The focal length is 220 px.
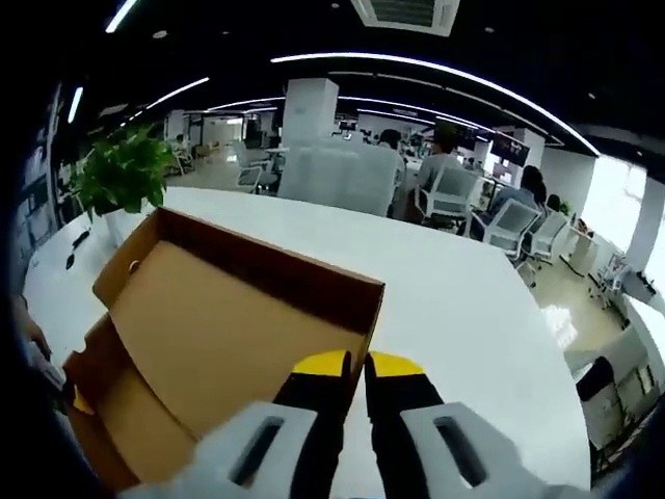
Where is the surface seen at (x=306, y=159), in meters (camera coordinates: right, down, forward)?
(-0.177, -0.387, 0.832)

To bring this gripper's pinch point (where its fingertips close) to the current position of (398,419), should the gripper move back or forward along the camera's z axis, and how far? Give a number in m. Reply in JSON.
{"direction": "back", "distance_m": 0.073}

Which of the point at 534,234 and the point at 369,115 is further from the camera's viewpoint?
the point at 369,115

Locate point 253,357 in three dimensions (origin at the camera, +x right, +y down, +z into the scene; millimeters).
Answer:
(-66, 71, 128)

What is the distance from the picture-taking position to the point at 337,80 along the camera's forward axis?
12.790ft

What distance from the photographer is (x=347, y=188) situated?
0.825 meters

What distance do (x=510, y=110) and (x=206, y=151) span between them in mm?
7650

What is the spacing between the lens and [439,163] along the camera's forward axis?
6.024ft

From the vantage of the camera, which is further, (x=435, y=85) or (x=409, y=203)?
(x=435, y=85)

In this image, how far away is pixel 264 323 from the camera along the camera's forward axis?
14.7 cm

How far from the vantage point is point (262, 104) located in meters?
4.327

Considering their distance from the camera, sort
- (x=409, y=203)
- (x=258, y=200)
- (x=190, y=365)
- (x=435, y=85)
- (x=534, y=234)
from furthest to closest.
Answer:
(x=435, y=85)
(x=409, y=203)
(x=534, y=234)
(x=258, y=200)
(x=190, y=365)

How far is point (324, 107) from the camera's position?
4.276 metres

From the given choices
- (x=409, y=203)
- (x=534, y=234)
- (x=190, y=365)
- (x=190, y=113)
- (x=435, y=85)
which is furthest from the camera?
(x=190, y=113)

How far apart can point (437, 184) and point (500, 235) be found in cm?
77.5

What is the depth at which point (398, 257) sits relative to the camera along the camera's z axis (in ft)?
1.769

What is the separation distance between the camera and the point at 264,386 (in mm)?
116

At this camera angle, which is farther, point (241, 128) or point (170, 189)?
point (241, 128)

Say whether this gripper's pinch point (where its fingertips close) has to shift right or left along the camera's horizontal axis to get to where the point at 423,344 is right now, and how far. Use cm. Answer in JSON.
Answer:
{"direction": "right", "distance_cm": 10.7}

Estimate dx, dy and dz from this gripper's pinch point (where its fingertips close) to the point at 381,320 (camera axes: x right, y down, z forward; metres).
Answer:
(0.044, 0.057, 0.226)

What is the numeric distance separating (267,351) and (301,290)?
0.054 m

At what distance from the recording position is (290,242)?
53.4cm

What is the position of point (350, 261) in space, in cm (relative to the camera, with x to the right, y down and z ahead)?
(0.4, 1.8, 49.7)

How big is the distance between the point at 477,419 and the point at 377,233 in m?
0.613

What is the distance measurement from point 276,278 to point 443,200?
2169mm

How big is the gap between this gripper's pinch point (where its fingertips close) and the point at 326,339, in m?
0.032

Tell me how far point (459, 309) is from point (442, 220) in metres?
1.938
